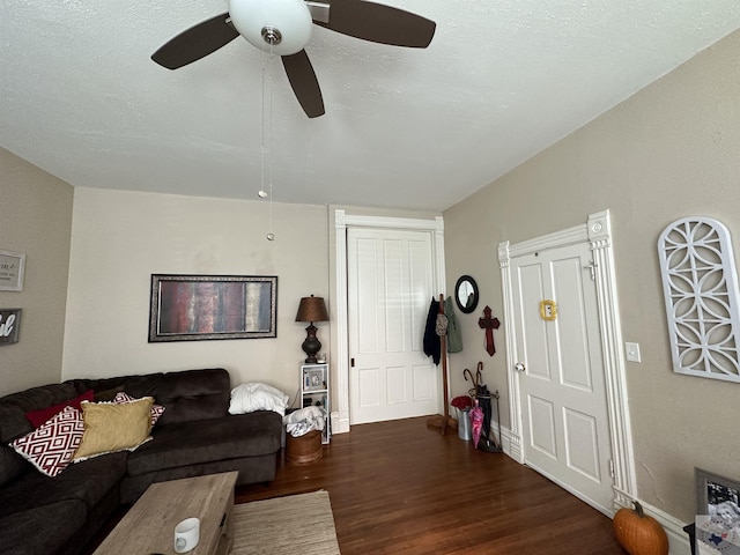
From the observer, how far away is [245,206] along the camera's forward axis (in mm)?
3672

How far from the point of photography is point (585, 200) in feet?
7.47

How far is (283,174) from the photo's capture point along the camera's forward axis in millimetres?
3016

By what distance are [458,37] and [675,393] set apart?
7.50ft

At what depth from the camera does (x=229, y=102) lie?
6.48 ft

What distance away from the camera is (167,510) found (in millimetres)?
1670

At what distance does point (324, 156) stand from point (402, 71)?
1.14 meters

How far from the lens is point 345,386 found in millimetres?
3725

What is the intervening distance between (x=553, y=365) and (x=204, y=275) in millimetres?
3612

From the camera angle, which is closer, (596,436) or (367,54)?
(367,54)

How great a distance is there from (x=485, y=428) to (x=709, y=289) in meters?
2.24

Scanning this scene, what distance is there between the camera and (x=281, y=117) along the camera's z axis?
7.00ft

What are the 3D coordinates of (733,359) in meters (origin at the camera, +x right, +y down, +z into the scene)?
(1.79, 0.40, 1.50)

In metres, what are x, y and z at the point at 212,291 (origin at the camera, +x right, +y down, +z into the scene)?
(-1.79, 0.16, 3.46)

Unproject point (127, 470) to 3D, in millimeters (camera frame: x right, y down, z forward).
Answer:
(-1775, 1410, 2229)

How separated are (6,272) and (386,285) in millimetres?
3578

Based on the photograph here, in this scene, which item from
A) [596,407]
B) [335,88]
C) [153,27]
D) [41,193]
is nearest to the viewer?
[153,27]

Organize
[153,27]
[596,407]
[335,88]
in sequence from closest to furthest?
[153,27] → [335,88] → [596,407]

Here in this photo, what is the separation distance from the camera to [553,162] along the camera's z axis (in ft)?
8.30

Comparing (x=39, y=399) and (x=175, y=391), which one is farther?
(x=175, y=391)

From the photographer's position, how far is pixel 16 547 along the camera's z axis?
1.37 meters

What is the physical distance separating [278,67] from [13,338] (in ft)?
10.1
